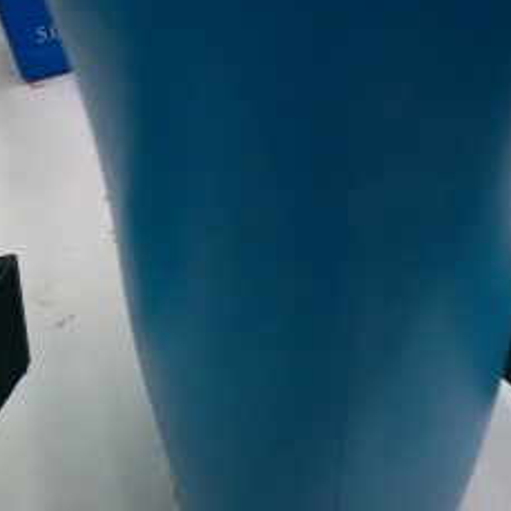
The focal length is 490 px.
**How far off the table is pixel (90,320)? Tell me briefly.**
Its height is 0.0cm.

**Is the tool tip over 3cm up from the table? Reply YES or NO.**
YES

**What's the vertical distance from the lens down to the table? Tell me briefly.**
It's 13.8cm up.

